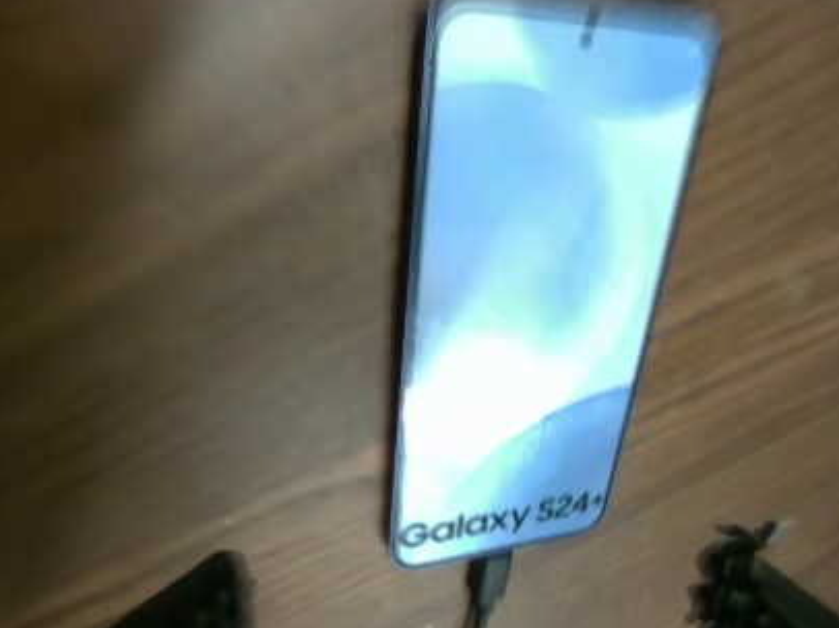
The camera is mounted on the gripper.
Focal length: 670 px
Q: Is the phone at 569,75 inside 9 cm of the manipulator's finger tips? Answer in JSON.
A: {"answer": false}
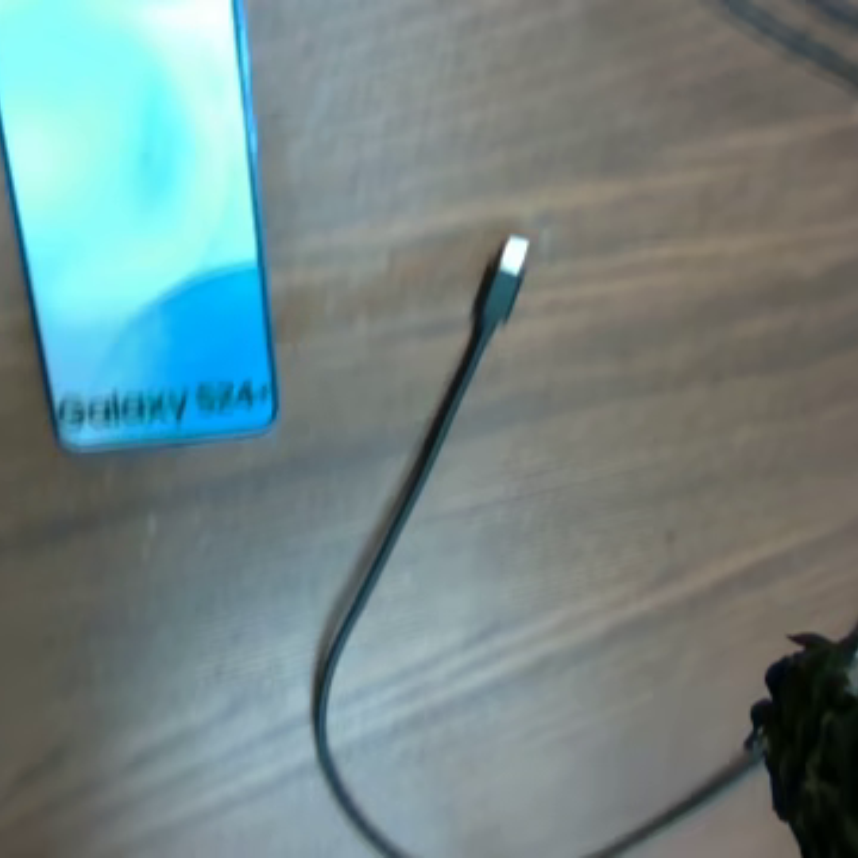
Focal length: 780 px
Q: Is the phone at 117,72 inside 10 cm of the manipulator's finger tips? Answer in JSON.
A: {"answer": false}
